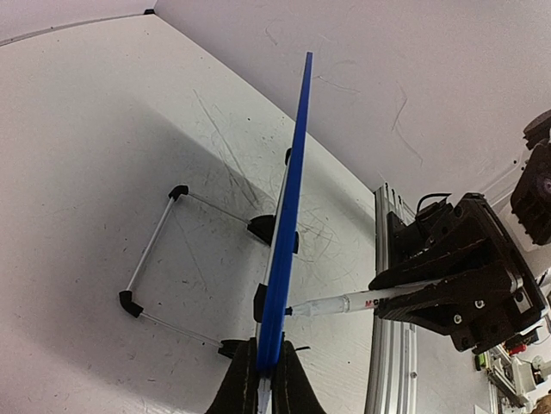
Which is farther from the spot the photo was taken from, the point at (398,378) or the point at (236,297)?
Farther: the point at (398,378)

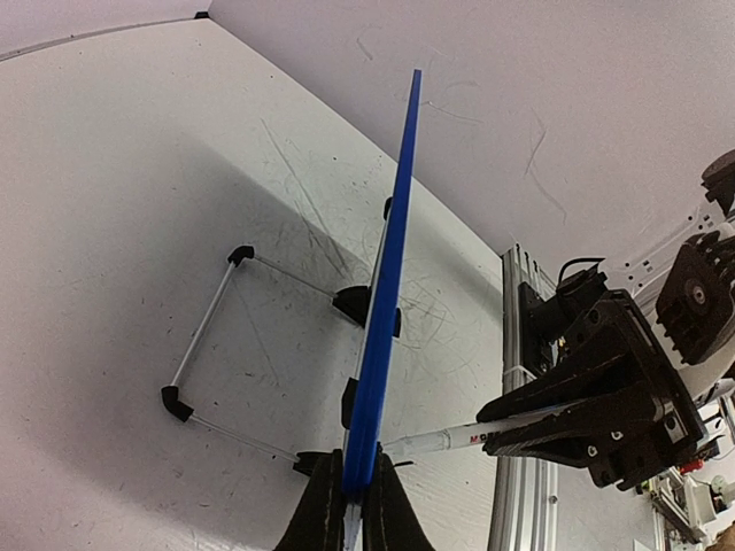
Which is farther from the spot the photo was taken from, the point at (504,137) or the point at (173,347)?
Farther: the point at (504,137)

